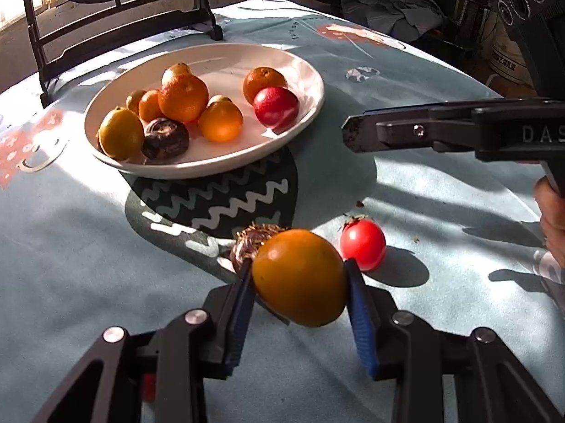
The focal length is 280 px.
Q: Would a person facing the camera need to reach to their right to get the dark brown fruit at 167,138?
A: Yes.
Q: If a ripple spread out evenly in all directions from the camera, which object would it pass second, the orange fruit at 299,279 or the small red fruit at 276,105?
A: The small red fruit.
Q: Measuring each object's horizontal distance from the right edge of the image, which is closer, the dark brown fruit at 167,138 or the orange fruit at 299,279?
A: The orange fruit.
Q: If the items were listed from top to bottom as they appear in the image, would the small red fruit at 276,105 come after the orange fruit at 299,279?
A: No.
